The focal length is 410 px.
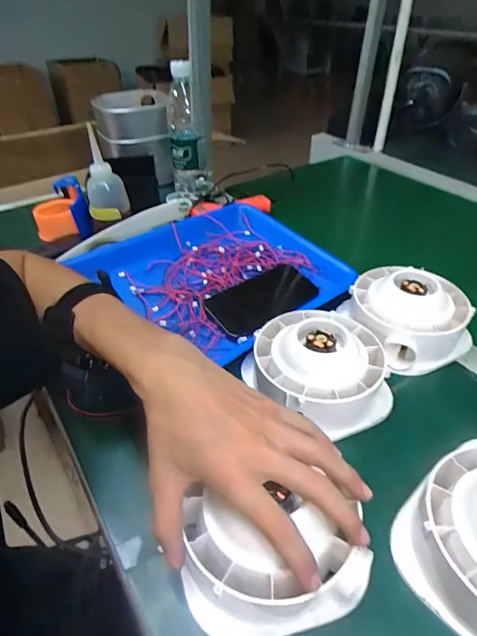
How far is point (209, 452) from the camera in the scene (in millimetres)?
260

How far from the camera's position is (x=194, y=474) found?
0.27 m

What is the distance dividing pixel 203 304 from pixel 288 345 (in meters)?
0.15

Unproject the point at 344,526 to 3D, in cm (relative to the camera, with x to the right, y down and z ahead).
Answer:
(6.6, 13.0, 25.7)

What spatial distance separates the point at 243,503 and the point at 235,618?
92mm

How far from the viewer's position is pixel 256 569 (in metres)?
0.26

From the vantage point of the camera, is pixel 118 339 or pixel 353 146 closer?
pixel 118 339

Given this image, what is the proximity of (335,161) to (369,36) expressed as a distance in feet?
0.85

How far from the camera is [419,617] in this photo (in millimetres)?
284

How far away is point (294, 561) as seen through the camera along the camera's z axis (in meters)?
0.24

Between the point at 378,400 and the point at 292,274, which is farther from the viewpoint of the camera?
the point at 292,274

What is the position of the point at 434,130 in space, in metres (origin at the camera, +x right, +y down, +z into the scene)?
(0.510, -0.487, 1.073)

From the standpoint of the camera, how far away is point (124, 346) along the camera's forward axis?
0.31m

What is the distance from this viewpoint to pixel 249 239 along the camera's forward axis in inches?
24.61

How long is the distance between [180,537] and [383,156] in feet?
3.16

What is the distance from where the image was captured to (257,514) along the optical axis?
0.821 ft

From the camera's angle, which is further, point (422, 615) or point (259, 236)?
point (259, 236)

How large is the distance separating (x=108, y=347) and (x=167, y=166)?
0.61 metres

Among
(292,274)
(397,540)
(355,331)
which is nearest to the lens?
(397,540)

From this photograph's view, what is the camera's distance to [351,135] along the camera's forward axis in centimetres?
103.2

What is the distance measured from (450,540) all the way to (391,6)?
3.380 ft

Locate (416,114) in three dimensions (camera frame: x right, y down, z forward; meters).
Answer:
(0.480, -0.548, 1.112)

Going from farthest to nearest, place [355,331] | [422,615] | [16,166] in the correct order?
[16,166] → [355,331] → [422,615]
